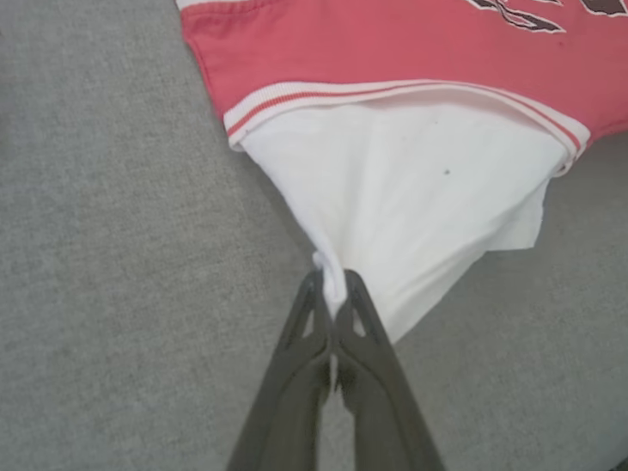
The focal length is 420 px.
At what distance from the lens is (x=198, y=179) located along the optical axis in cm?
16.8

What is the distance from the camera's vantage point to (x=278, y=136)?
0.512 feet

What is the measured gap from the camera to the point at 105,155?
0.530 feet

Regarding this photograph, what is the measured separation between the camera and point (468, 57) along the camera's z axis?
0.206 meters

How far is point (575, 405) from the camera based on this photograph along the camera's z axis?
0.190 metres

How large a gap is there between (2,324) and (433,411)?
0.157 meters

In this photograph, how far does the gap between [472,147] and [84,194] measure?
0.469ft

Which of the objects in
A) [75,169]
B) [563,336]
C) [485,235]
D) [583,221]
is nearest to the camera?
[485,235]

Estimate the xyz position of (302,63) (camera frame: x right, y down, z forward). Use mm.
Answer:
(-5, -77, 190)

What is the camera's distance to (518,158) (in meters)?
0.157

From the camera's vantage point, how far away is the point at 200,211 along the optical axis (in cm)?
16.3

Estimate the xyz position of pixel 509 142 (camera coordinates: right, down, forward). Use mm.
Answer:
(76, -36, 160)

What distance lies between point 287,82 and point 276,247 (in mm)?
69

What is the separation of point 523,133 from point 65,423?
19.2 cm

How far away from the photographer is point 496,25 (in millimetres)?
223

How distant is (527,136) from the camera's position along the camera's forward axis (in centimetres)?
16.4

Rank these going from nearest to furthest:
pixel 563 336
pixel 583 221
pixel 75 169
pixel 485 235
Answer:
1. pixel 485 235
2. pixel 75 169
3. pixel 563 336
4. pixel 583 221

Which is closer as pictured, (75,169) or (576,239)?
(75,169)

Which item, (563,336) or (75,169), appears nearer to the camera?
(75,169)

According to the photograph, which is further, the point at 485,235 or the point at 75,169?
the point at 75,169

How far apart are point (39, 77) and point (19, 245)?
0.070 metres

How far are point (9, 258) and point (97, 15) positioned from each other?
0.368ft

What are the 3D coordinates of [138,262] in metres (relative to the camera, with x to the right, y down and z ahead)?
(-0.062, 0.010, 0.151)
